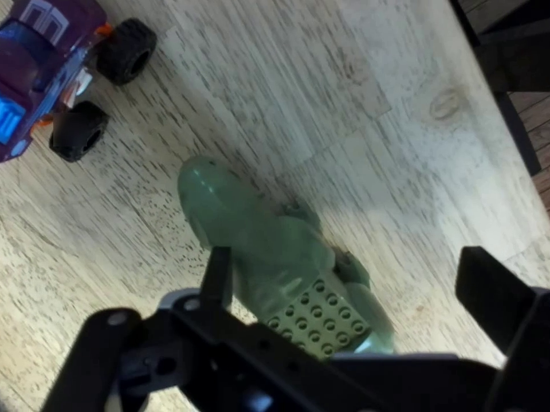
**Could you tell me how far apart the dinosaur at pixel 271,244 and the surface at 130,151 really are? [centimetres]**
Roughly 8.8 cm.

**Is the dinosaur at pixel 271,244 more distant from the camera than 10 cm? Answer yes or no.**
Yes.

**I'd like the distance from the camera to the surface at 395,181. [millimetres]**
That's 205 mm.

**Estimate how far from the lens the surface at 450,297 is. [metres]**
Estimated at 0.221 m.

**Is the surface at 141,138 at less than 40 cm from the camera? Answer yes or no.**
Yes.

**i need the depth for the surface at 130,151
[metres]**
The depth is 0.200 m.

